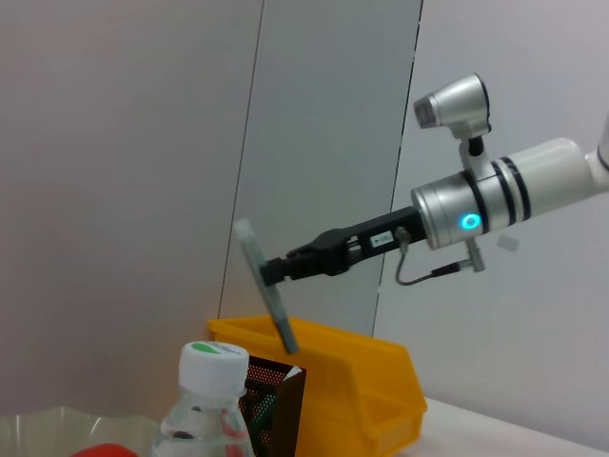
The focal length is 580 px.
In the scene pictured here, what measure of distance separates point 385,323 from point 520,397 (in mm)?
235

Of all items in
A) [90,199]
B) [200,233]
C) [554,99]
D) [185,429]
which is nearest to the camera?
[185,429]

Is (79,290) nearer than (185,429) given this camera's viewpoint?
No

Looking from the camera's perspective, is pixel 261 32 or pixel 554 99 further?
pixel 554 99

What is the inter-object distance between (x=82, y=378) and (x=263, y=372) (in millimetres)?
163

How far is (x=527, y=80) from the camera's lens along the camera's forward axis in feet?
2.912

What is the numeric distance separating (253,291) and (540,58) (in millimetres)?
561

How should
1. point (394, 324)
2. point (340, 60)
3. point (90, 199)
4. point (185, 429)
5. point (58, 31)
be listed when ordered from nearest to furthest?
point (185, 429) → point (58, 31) → point (90, 199) → point (340, 60) → point (394, 324)

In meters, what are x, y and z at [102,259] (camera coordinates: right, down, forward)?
(-0.175, 0.026, 0.521)

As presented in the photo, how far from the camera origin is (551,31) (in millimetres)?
873

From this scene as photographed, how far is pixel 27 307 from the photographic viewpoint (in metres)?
0.472

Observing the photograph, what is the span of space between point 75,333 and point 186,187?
174 millimetres

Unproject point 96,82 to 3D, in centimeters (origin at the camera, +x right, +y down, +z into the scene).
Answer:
(-16.7, -12.3, 48.5)

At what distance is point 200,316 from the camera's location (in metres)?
0.639

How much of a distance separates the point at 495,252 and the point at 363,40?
15.07 inches

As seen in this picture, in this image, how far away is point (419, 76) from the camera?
973 mm

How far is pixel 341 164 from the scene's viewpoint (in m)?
0.829

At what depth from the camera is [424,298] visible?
96.3 centimetres

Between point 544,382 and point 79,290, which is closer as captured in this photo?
point 79,290

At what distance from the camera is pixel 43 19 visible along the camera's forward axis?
1.445ft

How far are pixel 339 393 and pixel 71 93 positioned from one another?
1.176 feet

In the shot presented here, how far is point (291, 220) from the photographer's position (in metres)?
0.752

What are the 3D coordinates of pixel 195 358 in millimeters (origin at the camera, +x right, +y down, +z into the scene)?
(-45, 56, 253)
